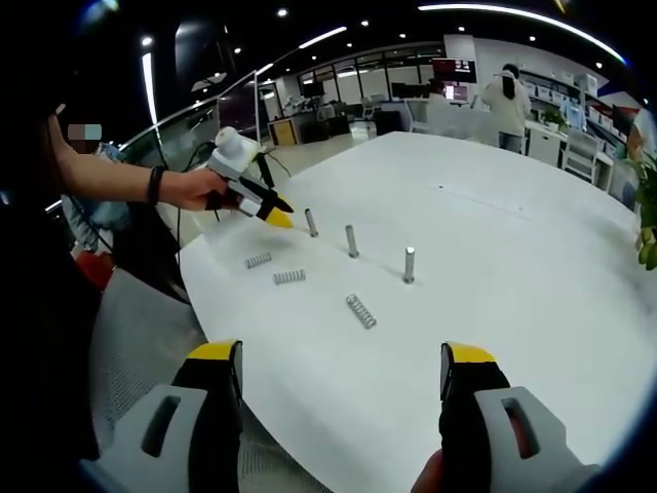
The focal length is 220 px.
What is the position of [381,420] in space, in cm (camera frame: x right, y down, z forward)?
(4.4, 17.0, 16.6)

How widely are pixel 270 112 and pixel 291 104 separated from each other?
2.405ft

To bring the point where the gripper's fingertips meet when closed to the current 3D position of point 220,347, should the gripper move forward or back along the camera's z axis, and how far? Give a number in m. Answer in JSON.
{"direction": "back", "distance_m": 0.036}

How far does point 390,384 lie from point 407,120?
4.831 metres

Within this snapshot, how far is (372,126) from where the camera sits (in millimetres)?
4822

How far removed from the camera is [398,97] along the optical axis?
4273 mm

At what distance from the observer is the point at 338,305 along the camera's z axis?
0.290m

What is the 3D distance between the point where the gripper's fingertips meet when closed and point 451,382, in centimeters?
6.9

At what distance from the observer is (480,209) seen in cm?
39.2

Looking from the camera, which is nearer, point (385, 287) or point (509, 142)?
point (385, 287)

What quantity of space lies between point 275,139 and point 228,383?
19.249ft

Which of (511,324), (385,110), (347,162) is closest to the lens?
(511,324)

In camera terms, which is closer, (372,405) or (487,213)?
(372,405)

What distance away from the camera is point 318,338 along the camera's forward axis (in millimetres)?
256

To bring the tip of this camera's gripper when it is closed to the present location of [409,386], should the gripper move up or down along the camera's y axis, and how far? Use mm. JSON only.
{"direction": "down", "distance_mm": 81}

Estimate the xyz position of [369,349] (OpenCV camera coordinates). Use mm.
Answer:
(37, 114, 232)

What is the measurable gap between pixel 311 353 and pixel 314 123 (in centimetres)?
545.0

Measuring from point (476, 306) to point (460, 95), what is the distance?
3470 millimetres

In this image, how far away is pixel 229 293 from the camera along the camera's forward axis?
0.346 meters

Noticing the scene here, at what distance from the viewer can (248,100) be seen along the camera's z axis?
1.535 feet

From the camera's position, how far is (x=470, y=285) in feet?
0.870

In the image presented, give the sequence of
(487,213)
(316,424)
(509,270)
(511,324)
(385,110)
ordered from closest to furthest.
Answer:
(316,424), (511,324), (509,270), (487,213), (385,110)

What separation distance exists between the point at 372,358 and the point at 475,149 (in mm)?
915

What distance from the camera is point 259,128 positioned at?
19.73 inches

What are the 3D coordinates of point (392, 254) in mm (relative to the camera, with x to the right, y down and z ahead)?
(90, 5, 344)

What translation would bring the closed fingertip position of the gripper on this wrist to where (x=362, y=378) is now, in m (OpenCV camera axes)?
(0.024, 0.077, 0.081)

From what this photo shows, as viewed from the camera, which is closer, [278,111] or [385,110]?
[385,110]
